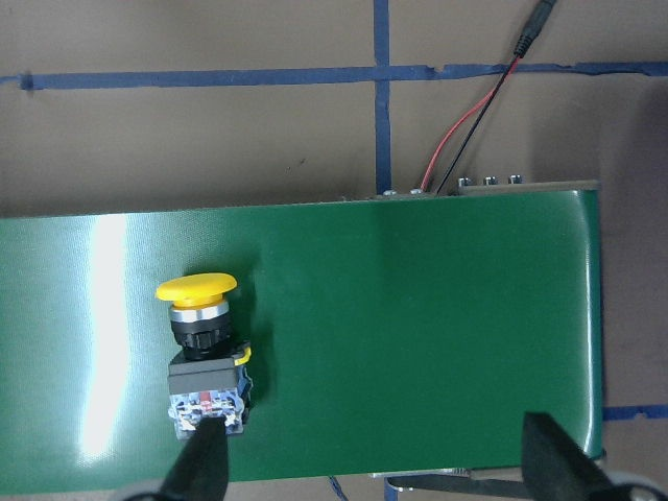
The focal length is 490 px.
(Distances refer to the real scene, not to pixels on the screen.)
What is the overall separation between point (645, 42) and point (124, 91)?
355mm

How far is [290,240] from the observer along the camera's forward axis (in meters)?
0.263

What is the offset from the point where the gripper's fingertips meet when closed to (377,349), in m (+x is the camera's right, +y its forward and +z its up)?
(0.011, 0.107, 0.003)

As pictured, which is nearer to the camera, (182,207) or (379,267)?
(379,267)

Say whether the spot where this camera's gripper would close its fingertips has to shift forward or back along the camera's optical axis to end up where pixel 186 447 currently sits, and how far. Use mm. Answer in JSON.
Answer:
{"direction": "back", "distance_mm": 34}

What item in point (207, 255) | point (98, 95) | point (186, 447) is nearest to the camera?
point (186, 447)

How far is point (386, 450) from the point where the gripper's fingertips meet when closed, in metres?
0.123

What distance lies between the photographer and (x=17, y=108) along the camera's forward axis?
324 mm

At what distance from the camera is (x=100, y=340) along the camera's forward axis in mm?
263

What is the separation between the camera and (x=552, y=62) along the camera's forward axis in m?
0.329

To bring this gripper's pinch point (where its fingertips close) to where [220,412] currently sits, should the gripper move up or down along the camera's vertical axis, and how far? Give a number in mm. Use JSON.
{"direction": "down", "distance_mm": 23}

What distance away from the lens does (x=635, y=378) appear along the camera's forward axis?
34.2 cm

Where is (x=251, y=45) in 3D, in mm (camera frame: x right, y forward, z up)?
(-57, 325, 137)

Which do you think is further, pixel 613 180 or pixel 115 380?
pixel 613 180

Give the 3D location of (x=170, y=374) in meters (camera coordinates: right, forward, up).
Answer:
(-0.081, 0.239, -0.061)

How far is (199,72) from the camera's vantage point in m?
0.325

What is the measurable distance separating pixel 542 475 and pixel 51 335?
0.248 metres

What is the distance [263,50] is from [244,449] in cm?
25.0

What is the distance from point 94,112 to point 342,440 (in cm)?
26.5

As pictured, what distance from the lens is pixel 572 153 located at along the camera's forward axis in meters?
0.333

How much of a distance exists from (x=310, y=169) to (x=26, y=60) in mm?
203

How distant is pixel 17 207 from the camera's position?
327mm

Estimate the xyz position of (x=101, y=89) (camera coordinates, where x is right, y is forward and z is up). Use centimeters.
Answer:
(-15.7, 32.5, 10.8)

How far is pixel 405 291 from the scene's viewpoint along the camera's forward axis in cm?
26.6

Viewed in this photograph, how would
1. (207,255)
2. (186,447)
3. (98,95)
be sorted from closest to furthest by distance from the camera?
1. (186,447)
2. (207,255)
3. (98,95)

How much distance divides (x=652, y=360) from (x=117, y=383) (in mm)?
352

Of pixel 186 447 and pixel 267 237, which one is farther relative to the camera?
pixel 267 237
